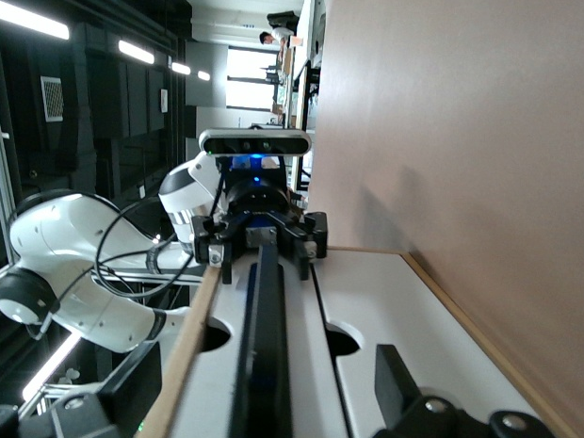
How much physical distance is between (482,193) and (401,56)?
280 millimetres

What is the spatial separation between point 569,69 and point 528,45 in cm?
4.5

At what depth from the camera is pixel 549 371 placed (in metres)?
0.199

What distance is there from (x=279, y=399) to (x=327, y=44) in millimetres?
1267

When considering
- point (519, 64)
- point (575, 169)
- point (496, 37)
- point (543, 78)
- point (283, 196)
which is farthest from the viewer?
point (283, 196)

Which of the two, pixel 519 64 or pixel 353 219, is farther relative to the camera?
pixel 353 219

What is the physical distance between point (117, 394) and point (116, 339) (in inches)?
28.71

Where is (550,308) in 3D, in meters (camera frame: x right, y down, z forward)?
(0.145, 0.050, 0.201)

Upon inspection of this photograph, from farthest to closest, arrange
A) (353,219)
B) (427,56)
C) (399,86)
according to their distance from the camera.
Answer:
1. (353,219)
2. (399,86)
3. (427,56)

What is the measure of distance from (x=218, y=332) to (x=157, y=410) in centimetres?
8.0

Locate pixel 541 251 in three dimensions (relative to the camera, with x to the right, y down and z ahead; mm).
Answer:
(147, 19, 211)

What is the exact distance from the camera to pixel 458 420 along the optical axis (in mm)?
100

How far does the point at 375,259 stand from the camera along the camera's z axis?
38.1 cm

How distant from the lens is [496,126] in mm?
262

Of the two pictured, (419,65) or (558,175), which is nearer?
(558,175)

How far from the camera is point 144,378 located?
0.134m

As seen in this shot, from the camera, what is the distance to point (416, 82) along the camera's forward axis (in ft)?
1.370

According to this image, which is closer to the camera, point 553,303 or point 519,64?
point 553,303

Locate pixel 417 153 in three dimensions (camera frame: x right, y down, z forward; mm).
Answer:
(140, -73, 403)

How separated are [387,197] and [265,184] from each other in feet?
0.688

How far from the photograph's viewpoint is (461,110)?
31.3cm

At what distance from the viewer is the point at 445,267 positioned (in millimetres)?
327

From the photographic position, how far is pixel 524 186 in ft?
0.753
